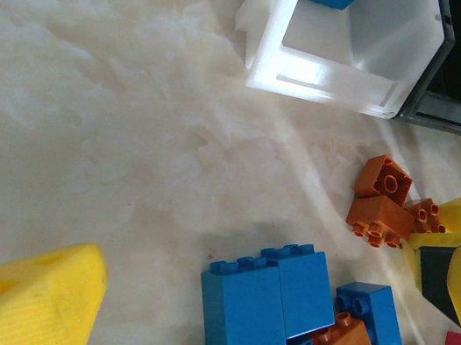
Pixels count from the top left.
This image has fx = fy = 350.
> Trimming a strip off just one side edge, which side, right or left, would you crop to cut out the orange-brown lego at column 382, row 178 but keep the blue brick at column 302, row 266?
Right
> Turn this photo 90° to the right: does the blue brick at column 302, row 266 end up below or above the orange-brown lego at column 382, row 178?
Above
